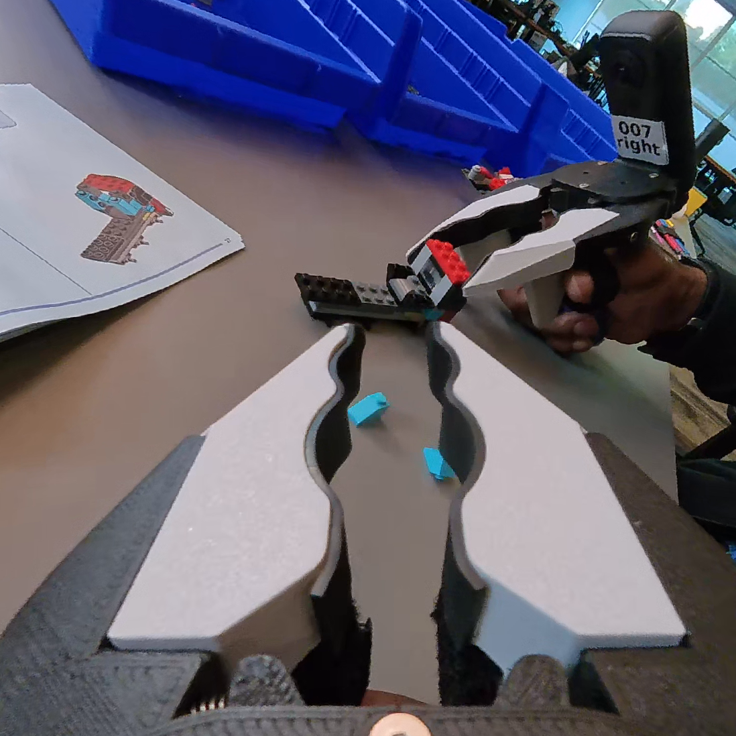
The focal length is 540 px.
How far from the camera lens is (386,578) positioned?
0.624 feet

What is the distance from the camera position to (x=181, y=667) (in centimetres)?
6.1

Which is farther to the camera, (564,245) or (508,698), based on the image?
(564,245)

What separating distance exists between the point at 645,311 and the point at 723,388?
10.8 cm

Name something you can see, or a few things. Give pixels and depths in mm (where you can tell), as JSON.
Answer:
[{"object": "model", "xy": [361, 295], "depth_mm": 280}, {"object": "cyan plate", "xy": [438, 462]}]

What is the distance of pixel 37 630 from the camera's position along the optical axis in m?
0.066

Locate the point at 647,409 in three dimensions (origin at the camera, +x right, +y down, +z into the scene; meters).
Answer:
(0.219, 0.032, 0.402)

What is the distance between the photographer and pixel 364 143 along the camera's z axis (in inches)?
18.86

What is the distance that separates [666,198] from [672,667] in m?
0.323

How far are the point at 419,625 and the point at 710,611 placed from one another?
13.7 cm

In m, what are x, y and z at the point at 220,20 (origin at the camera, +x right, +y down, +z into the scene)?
(-0.084, -0.204, 0.331)

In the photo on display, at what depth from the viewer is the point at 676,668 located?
5.7cm

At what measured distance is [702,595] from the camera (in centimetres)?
6.4

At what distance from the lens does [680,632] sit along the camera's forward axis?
6.1 cm

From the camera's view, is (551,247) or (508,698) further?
(551,247)

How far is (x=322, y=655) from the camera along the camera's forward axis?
158mm

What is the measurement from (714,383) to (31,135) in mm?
457
